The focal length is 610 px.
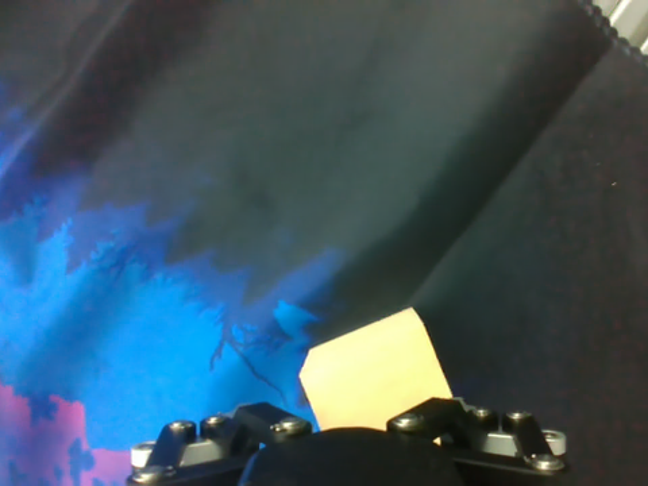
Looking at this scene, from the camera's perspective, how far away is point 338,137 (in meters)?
0.327

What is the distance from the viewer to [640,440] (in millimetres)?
324

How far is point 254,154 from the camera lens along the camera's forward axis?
33.0 cm

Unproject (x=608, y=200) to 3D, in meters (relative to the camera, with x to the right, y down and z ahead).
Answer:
(0.153, -0.023, 0.321)

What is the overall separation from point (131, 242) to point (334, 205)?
11.0 centimetres

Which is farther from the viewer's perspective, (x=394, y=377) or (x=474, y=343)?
(x=474, y=343)

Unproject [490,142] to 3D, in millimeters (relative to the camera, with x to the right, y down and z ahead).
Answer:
(90, -54, 323)

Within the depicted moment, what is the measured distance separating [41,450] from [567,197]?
314 millimetres

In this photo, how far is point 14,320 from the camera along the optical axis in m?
0.338

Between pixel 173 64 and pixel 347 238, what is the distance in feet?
0.430

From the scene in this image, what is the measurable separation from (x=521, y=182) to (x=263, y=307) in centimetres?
15.5

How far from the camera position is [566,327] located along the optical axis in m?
0.324

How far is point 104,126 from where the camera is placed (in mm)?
333

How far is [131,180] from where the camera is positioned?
33.3 cm

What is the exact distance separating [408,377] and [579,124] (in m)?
0.166

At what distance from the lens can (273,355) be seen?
13.10 inches

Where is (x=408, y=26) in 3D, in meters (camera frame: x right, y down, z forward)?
(0.045, -0.116, 0.324)

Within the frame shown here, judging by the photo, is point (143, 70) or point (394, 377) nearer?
point (394, 377)

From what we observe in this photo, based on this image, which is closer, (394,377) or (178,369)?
(394,377)

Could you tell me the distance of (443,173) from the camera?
1.067ft

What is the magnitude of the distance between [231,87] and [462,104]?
0.124 m
